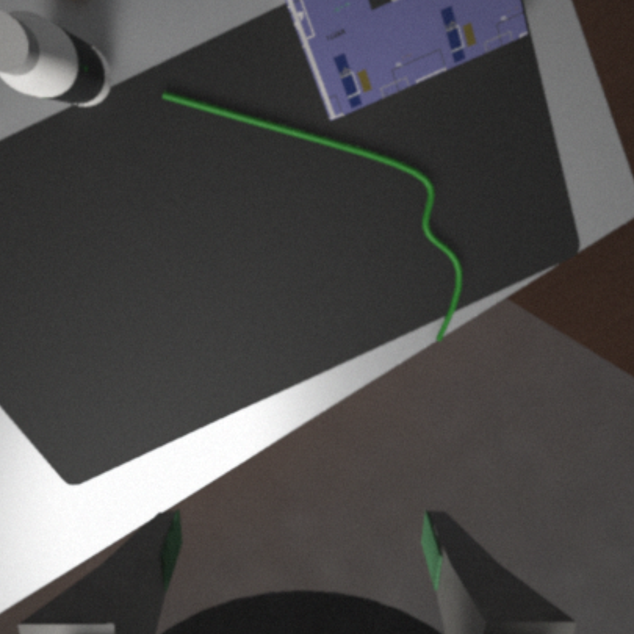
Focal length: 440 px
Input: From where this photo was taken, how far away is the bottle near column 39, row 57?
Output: 24cm
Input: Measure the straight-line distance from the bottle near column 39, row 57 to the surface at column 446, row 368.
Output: 90cm
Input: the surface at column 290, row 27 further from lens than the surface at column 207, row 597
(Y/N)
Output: N
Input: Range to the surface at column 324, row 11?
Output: 31cm
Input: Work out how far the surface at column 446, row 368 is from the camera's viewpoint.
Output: 98cm
